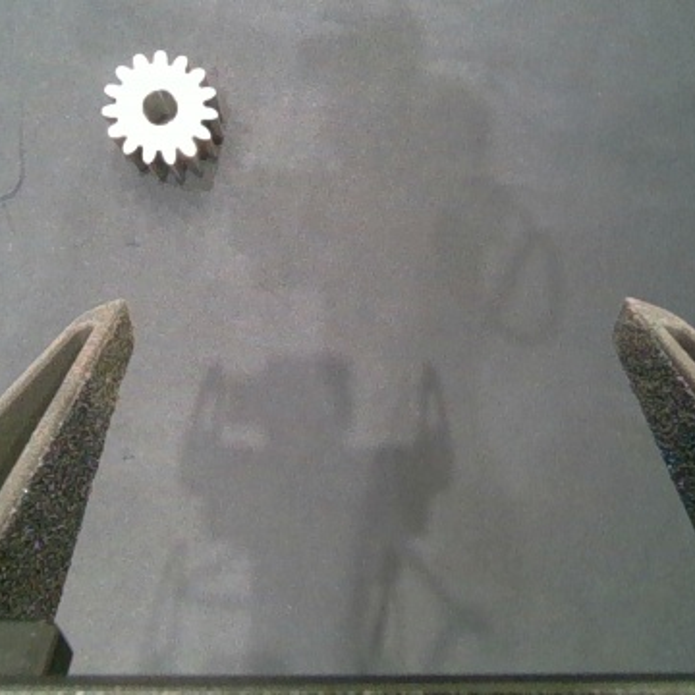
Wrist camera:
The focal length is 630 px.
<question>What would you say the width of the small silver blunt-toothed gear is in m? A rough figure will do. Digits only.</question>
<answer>0.05</answer>
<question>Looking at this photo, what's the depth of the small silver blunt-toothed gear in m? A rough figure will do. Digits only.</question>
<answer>0.29</answer>
